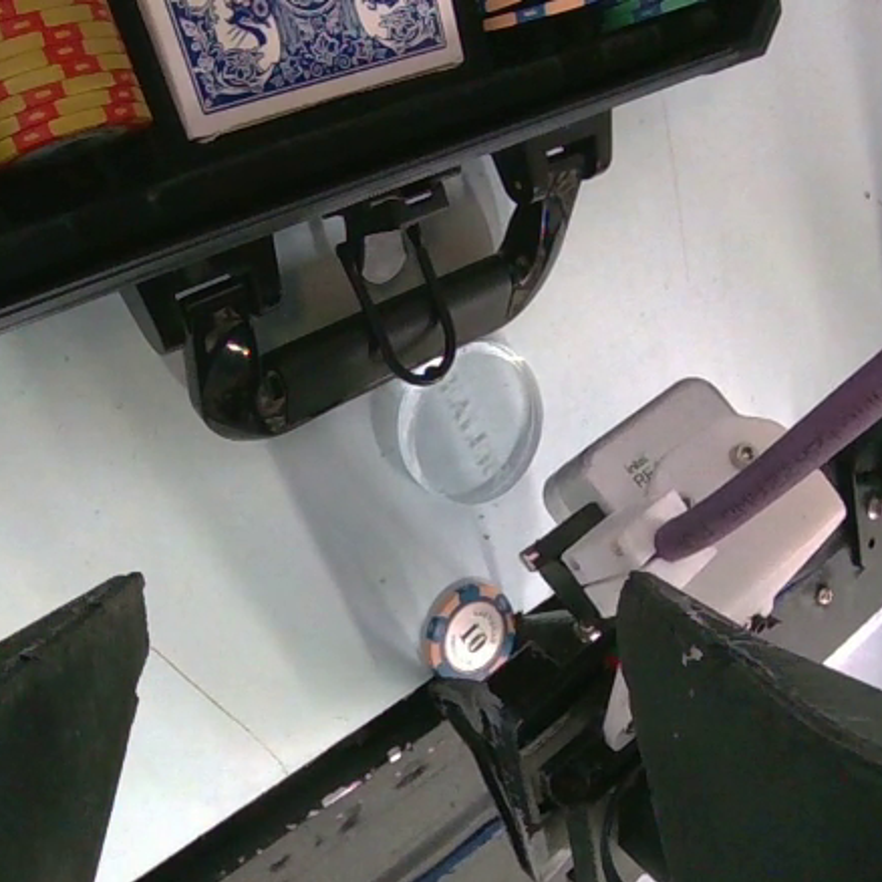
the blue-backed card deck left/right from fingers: Left 3 cm.
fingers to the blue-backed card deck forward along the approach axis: 14 cm.
